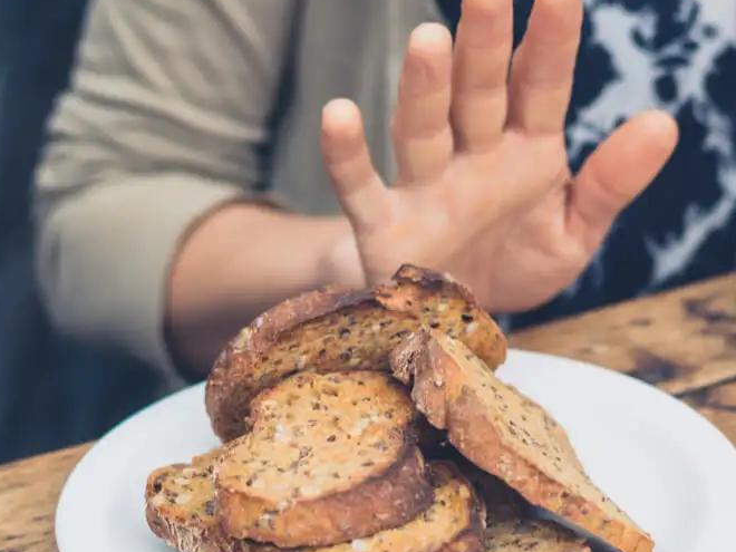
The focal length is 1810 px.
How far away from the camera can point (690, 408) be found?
0.87 m

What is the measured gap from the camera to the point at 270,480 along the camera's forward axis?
0.70 m

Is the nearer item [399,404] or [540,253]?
[399,404]

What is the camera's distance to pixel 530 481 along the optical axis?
2.34ft

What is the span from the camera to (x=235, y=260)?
1.10 meters

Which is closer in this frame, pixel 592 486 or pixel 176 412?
pixel 592 486

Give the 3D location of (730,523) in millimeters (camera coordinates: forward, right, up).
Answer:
(737, 149, -102)

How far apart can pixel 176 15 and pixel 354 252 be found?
28 cm

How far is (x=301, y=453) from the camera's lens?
2.39 ft

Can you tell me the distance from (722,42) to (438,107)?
48cm

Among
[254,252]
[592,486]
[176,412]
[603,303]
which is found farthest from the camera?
[603,303]

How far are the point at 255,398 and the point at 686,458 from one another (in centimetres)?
19

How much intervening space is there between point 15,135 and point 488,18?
82 cm

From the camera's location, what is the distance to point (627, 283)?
131 cm

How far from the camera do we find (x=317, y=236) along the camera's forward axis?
1.07m

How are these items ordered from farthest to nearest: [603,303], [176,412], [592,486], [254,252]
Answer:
[603,303]
[254,252]
[176,412]
[592,486]

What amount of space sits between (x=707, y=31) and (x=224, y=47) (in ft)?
1.10

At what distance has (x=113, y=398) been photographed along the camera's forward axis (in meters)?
1.55

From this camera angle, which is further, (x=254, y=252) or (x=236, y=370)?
(x=254, y=252)

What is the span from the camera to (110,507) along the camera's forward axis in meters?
0.78

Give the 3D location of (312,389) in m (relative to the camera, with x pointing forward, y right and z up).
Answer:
(0.79, -0.02, -0.05)

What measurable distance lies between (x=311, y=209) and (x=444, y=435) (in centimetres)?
55

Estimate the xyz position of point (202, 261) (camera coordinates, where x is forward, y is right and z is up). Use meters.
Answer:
(1.13, -0.10, 0.01)
